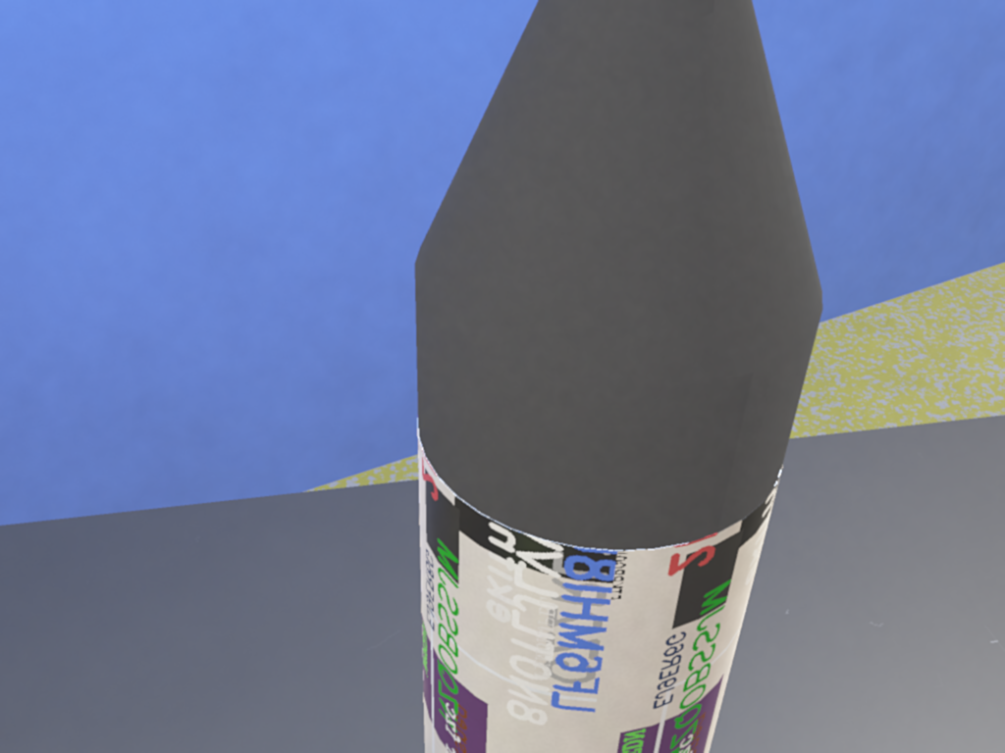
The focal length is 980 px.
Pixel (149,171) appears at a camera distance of 586 mm.
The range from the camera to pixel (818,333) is 522 mm.
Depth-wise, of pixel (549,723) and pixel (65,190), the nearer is pixel (549,723).
